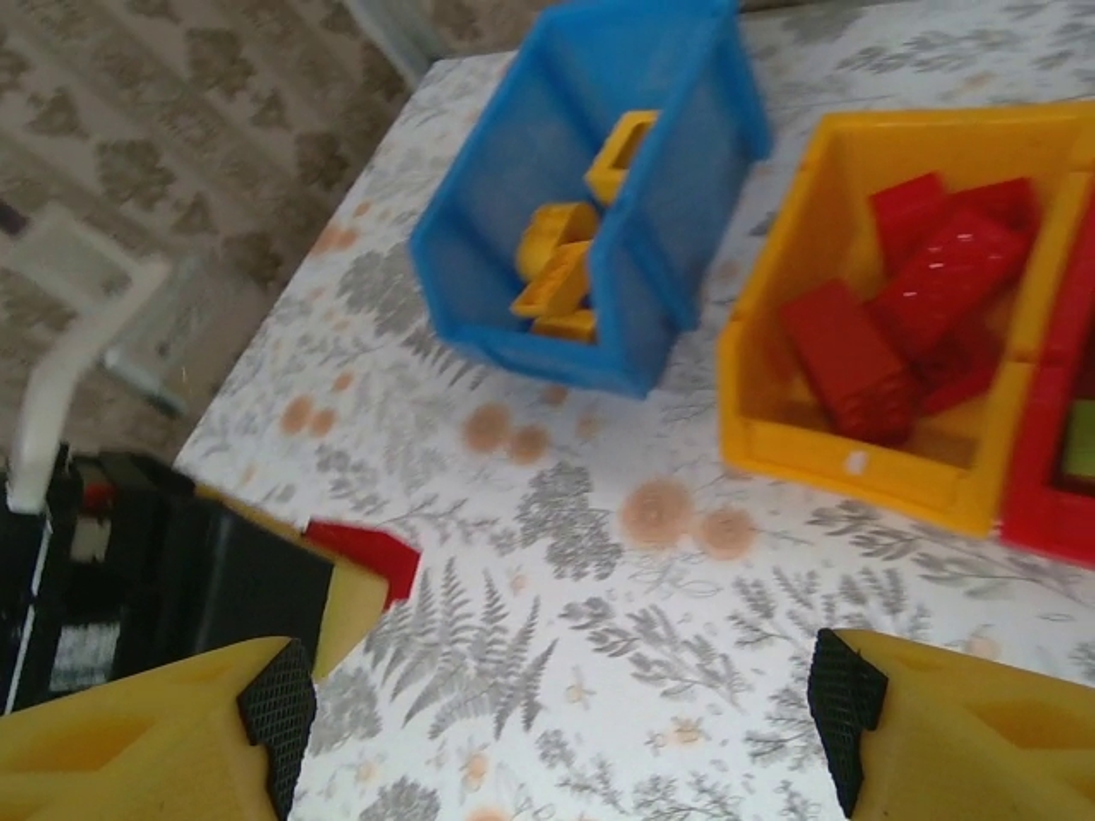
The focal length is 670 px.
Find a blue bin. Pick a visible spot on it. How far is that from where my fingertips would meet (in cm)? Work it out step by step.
Where the fingertips would meet: pixel (561, 664), depth ≈ 9.3 cm
Blue bin: pixel (515, 189), depth ≈ 46.1 cm
Forward = object depth - fingertip depth = 46.1 - 9.3 = 36.8 cm
Right of the fingertips ≈ -2.7 cm
Down from the fingertips ≈ -18.8 cm
Distance = √(forward² + right² + down²) = √(36.8² + (-2.7)² + (-18.8)²) = 41.4 cm
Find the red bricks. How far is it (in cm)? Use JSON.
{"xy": [890, 325], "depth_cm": 30.6}
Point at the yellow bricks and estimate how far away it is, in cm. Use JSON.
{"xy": [556, 267], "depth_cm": 44.2}
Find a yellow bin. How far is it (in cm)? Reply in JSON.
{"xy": [856, 471], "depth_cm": 29.2}
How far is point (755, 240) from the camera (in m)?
0.42
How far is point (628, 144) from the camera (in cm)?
47.5
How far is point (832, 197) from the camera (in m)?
0.35
